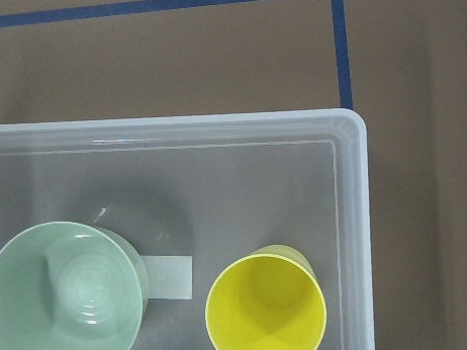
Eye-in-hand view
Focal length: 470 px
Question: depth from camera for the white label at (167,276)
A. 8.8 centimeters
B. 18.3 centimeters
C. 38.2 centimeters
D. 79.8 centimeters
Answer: C. 38.2 centimeters

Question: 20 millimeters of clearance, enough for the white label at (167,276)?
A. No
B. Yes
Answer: A. No

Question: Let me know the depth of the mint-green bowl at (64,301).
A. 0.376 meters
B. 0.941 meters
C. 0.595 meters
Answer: A. 0.376 meters

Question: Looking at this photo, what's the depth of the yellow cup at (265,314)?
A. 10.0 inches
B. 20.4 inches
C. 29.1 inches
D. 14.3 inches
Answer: D. 14.3 inches

